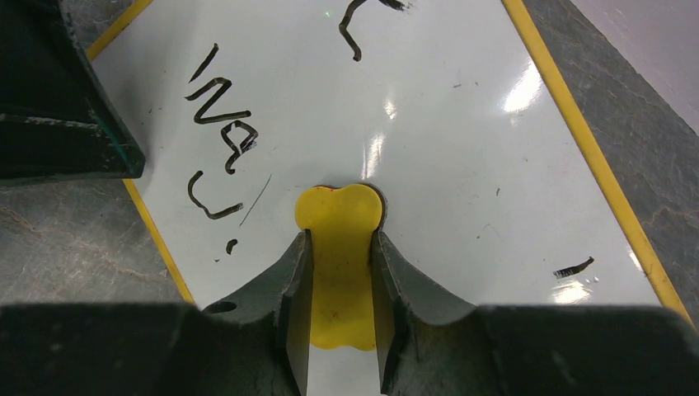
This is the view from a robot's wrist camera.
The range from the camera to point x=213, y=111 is 17.6 centimeters.
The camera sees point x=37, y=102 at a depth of 12.7 centimeters.
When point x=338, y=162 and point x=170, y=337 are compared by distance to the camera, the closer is point x=170, y=337.
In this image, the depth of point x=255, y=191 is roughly 17.6 centimeters.
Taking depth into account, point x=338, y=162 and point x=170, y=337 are 13.2 centimeters apart.
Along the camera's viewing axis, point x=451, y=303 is 7.7 centimeters out.
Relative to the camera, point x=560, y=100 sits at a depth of 12.9 centimeters.
